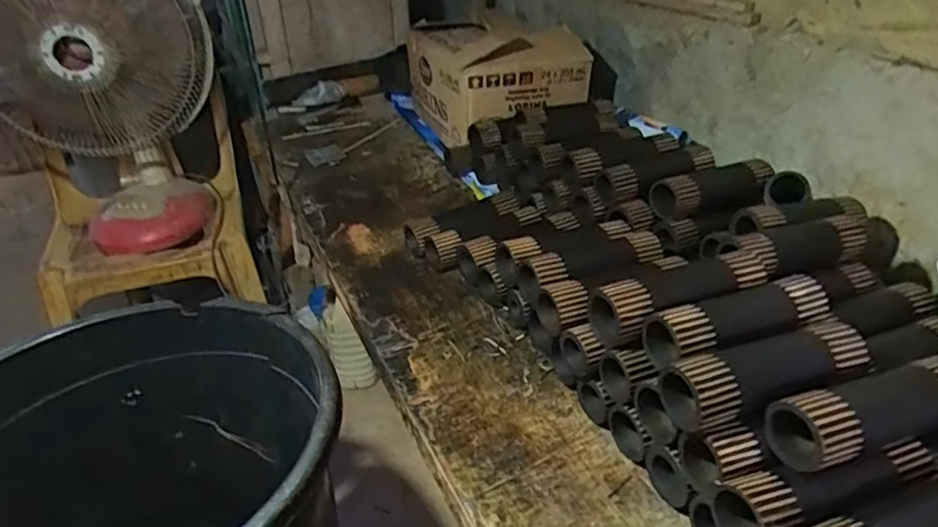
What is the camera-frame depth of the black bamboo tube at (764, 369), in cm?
53.0
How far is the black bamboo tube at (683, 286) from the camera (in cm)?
62.5
